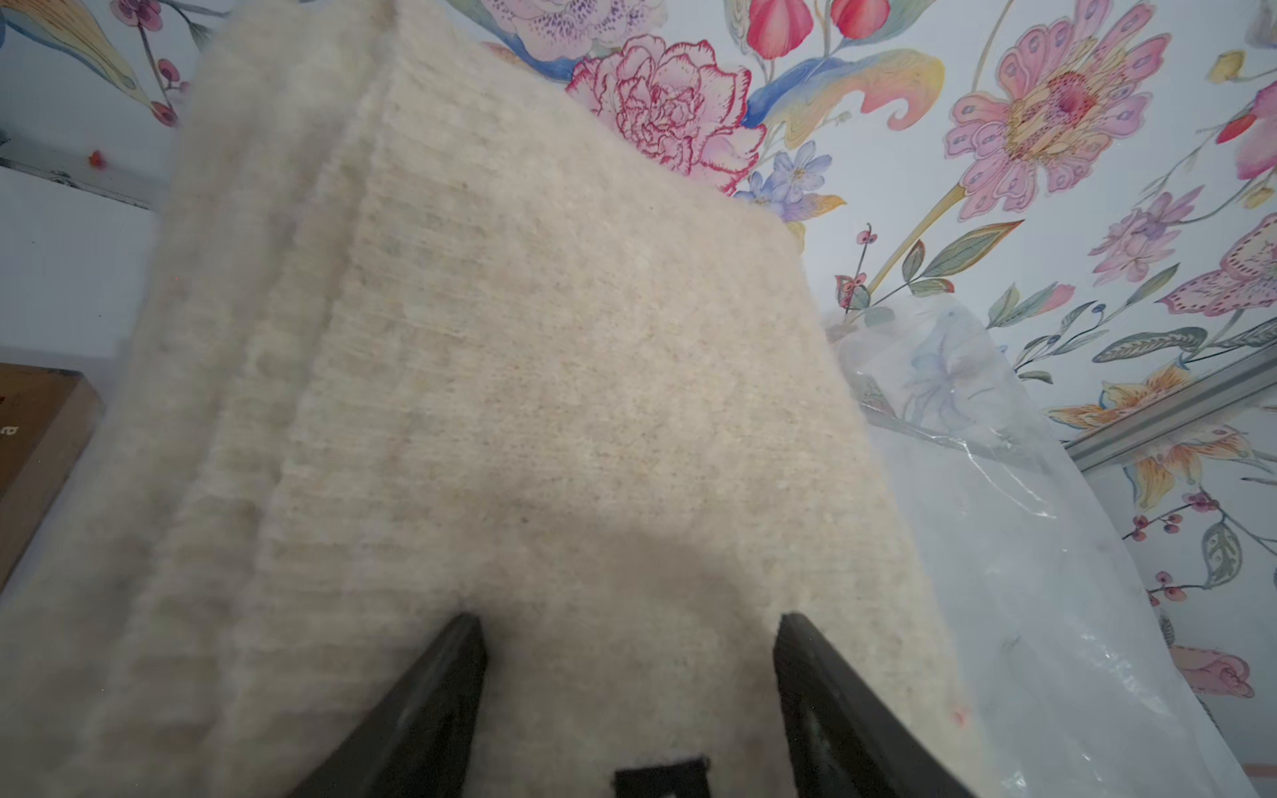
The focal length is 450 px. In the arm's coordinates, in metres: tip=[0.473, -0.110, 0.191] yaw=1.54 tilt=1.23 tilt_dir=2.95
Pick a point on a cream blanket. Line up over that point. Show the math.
Cream blanket: at (485, 389)
Spot straight below the gripper: (627, 647)
Error right in the image ≈ -0.042 m
Error up in the image ≈ 0.044 m
Image right, in the arm's axes = (cos(yaw), sin(yaw)) = (cos(1.54), sin(1.54)) = (0.031, 1.000)
Image up, in the arm's axes = (-sin(yaw), cos(yaw)) = (-1.000, 0.031)
Move = error right * image right + error up * image up = -0.042 * (0.031, 1.000) + 0.044 * (-1.000, 0.031) = (-0.045, -0.041) m
New position = tip + move = (0.473, -0.110) + (-0.045, -0.041) = (0.428, -0.151) m
Length of the move = sqrt((-0.045)^2 + (-0.041)^2) = 0.061 m
Lined up before moving (within 0.02 m)? 0.061 >= 0.02, so no
